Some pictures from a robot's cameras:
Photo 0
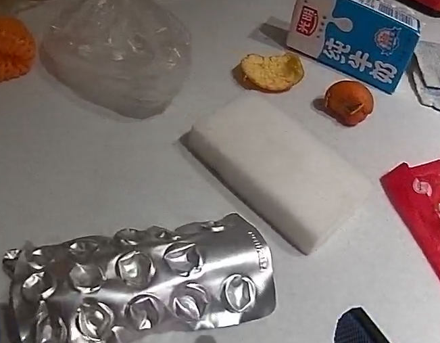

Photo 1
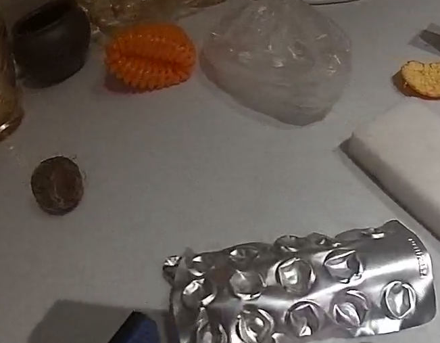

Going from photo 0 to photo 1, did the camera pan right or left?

left

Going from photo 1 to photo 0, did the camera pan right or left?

right

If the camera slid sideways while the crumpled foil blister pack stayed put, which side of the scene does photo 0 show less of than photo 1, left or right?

left

